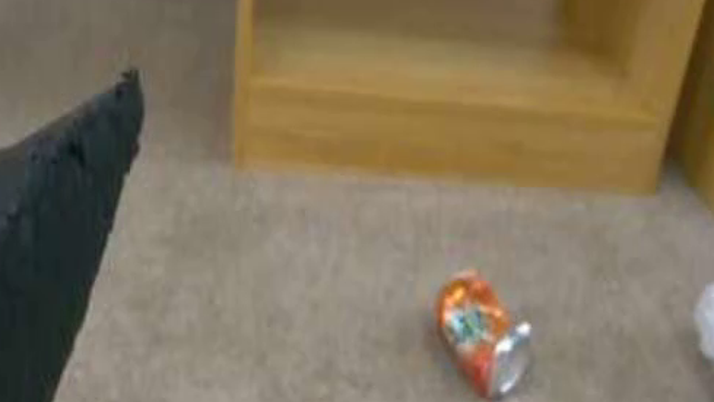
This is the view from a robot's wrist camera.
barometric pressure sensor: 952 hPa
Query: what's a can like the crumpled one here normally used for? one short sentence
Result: it's normally used to hold a drink.
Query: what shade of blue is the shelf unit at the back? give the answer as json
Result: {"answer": "the shelf unit isn't blue, it's a yellowish wood colour"}
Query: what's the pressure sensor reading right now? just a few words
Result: it reads 952 hPa
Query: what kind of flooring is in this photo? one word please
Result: carpet
Query: What's the camera depth reading for the can at x=479, y=331 in centimeters? A rough figure will do.
Result: 68 cm
